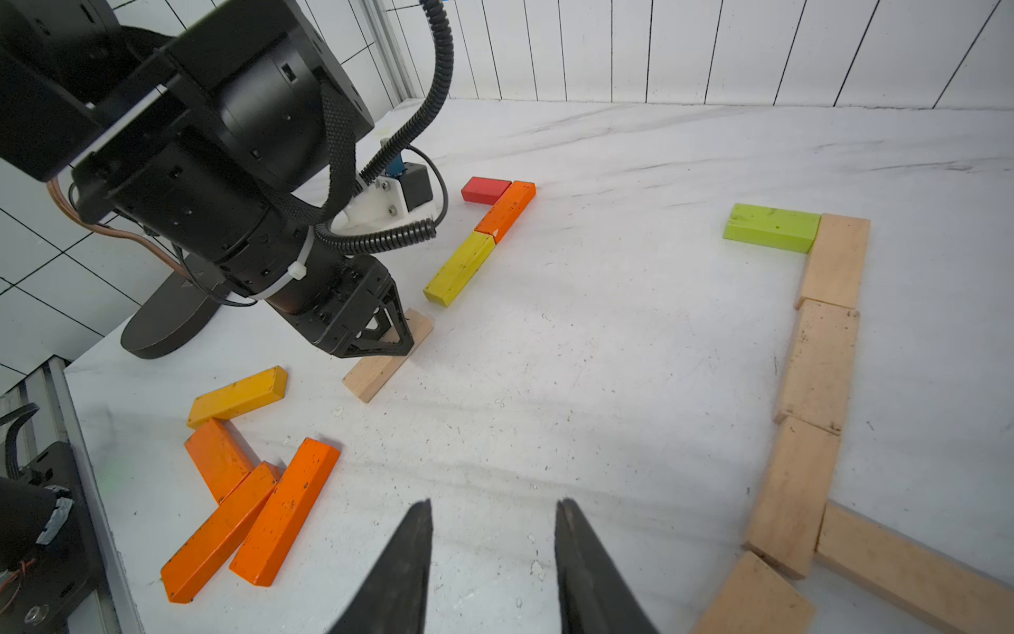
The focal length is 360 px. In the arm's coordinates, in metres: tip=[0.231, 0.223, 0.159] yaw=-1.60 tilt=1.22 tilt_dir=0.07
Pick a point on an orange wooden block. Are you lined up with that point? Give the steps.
Orange wooden block: pixel (519, 194)
Where the gripper would land if it went straight down: (559, 597)
Offset right in the picture: about -0.001 m
Offset up in the picture: about 0.347 m
Picture right, in the arm's axes = (cos(yaw), sin(yaw)) = (cos(-1.60), sin(-1.60)) = (-0.029, -1.000)
Picture up, in the arm's axes = (-sin(yaw), cos(yaw)) = (1.000, -0.029)
Move = offset right * picture right + offset up * picture up = -0.001 * (-0.029, -1.000) + 0.347 * (1.000, -0.029) = (0.347, -0.009) m
Target = tip + move = (0.231, 0.223) + (0.347, -0.009) = (0.578, 0.214) m
Distance to move = sqrt(0.347^2 + (-0.009)^2) = 0.347 m
Lined up (within 0.02 m)? 0.347 >= 0.02, so no
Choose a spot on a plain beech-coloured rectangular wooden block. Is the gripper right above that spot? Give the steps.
Plain beech-coloured rectangular wooden block: pixel (822, 353)
Where the gripper would land if it went straight down: (559, 597)
Offset right in the picture: about 0.180 m
Offset up in the picture: about 0.109 m
Picture right, in the arm's axes = (cos(yaw), sin(yaw)) = (cos(-1.60), sin(-1.60)) = (-0.029, -1.000)
Picture up, in the arm's axes = (-sin(yaw), cos(yaw)) = (1.000, -0.029)
Move = offset right * picture right + offset up * picture up = 0.180 * (-0.029, -1.000) + 0.109 * (1.000, -0.029) = (0.104, -0.183) m
Target = tip + move = (0.231, 0.223) + (0.104, -0.183) = (0.335, 0.040) m
Distance to move = sqrt(0.104^2 + (-0.183)^2) = 0.210 m
Lined up (within 0.02 m)? 0.210 >= 0.02, so no
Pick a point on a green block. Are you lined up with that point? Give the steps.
Green block: pixel (758, 225)
Where the gripper would land if it went straight down: (559, 597)
Offset right in the picture: about 0.195 m
Offset up in the picture: about 0.227 m
Picture right, in the arm's axes = (cos(yaw), sin(yaw)) = (cos(-1.60), sin(-1.60)) = (-0.029, -1.000)
Picture up, in the arm's axes = (-sin(yaw), cos(yaw)) = (1.000, -0.029)
Move = offset right * picture right + offset up * picture up = 0.195 * (-0.029, -1.000) + 0.227 * (1.000, -0.029) = (0.221, -0.202) m
Target = tip + move = (0.231, 0.223) + (0.221, -0.202) = (0.452, 0.021) m
Distance to move = sqrt(0.221^2 + (-0.202)^2) = 0.299 m
Lined up (within 0.02 m)? 0.299 >= 0.02, so no
